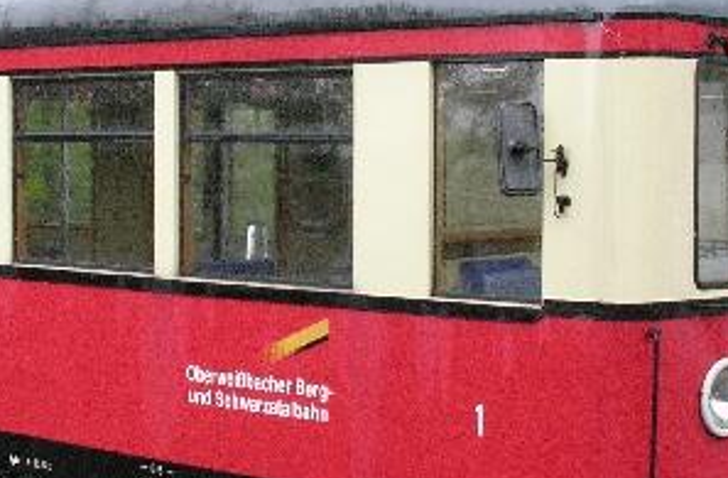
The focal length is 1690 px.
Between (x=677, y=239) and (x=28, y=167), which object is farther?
(x=28, y=167)

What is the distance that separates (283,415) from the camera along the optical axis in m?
7.20

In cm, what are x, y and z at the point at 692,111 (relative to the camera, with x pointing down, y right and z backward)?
(-48, 123, -646)

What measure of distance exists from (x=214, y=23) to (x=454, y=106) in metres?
1.34

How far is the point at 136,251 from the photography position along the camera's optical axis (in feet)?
25.6

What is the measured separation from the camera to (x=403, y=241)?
6705mm

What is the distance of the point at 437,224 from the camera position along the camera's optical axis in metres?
6.66

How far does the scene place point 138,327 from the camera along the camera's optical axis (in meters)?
7.74

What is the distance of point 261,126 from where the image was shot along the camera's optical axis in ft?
23.7

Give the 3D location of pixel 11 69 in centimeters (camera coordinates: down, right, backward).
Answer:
(-84, -176, -833)

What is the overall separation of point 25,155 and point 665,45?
3428 millimetres

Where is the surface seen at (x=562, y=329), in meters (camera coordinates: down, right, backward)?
(0.33, 0.73, -6.28)

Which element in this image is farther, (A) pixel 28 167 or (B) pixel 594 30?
(A) pixel 28 167

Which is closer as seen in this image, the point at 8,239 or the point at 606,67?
the point at 606,67

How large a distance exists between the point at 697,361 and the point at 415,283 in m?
1.11

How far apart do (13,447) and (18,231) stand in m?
1.10

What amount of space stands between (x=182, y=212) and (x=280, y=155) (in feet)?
2.13

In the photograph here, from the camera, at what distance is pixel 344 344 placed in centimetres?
693

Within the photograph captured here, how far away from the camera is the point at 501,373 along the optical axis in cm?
645

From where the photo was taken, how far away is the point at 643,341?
626 centimetres

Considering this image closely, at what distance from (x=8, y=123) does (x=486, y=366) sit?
10.2ft
